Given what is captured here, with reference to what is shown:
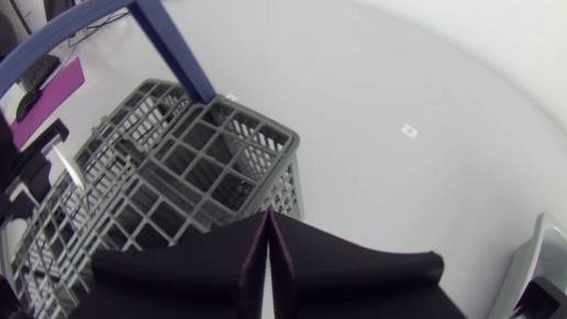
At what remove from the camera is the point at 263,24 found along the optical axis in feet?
1.418

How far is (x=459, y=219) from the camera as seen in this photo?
20.7 cm

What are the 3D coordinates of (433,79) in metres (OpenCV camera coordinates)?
(0.227, -0.117, 0.313)

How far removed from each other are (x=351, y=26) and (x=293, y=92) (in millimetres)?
209

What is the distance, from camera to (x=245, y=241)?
69 mm

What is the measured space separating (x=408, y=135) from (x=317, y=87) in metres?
0.134

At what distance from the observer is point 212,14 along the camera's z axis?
0.490 m

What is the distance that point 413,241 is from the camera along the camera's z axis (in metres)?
0.204

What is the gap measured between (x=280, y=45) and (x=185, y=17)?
315 mm

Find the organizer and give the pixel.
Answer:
[547,261]

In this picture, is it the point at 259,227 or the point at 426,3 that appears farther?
the point at 426,3

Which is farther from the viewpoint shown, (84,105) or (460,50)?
(84,105)

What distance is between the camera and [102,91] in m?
0.389

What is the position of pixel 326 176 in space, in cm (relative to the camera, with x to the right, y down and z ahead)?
(4.4, 1.7, 25.1)

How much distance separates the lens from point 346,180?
0.808ft

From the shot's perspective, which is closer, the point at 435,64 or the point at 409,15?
the point at 435,64

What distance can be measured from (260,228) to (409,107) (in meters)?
0.280

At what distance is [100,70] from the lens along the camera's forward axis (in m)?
0.440
